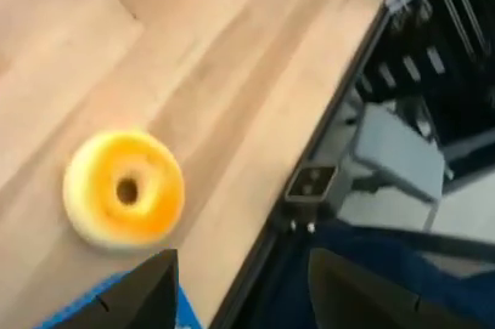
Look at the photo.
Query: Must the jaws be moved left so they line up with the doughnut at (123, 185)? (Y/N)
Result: Y
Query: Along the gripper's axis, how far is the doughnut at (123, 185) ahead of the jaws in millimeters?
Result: 149
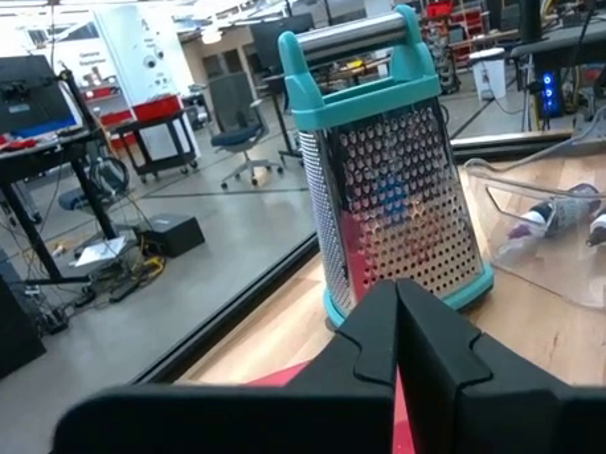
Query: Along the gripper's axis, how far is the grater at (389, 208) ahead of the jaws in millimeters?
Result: 217
